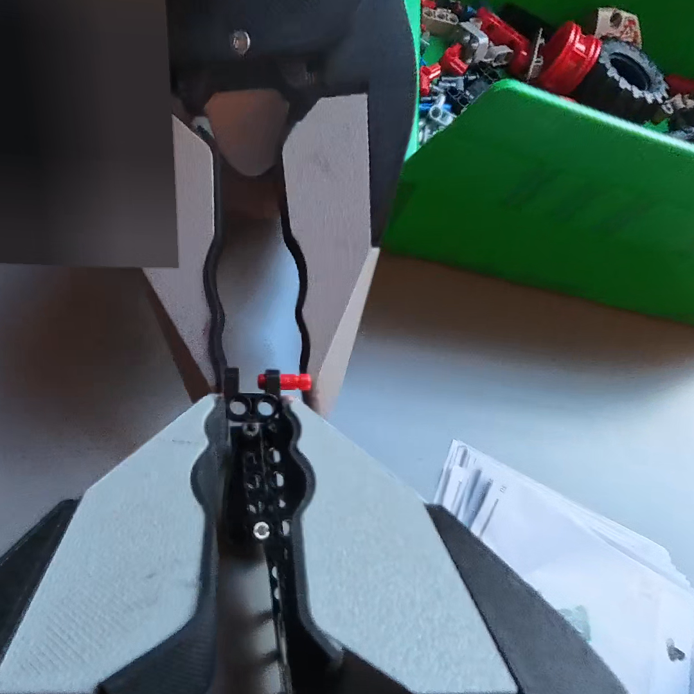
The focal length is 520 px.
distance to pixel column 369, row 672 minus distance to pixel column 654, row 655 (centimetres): -17.8
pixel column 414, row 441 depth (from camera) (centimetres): 25.0
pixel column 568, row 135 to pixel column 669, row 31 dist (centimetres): 26.0
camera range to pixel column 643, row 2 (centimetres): 39.7
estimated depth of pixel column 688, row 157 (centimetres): 22.4
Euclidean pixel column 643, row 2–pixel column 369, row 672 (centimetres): 44.3
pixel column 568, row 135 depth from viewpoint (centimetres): 21.6
